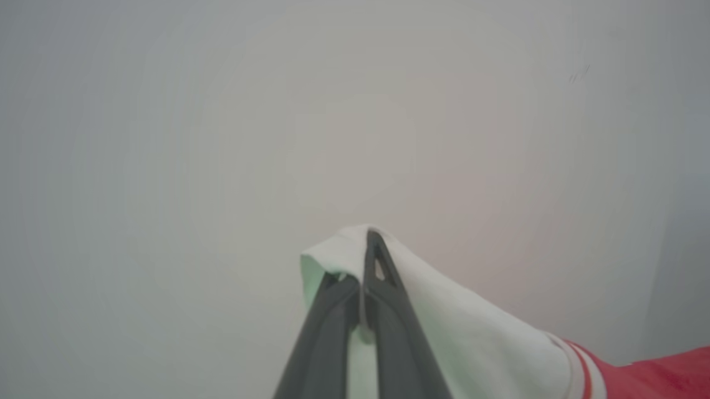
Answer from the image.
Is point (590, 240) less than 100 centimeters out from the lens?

yes

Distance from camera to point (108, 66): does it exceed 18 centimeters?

yes

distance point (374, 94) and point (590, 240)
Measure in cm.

38.4 centimeters

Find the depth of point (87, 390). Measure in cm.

29.4 centimeters

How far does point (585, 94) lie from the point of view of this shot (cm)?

42.5 centimeters

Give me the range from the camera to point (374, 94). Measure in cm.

36.1 centimeters

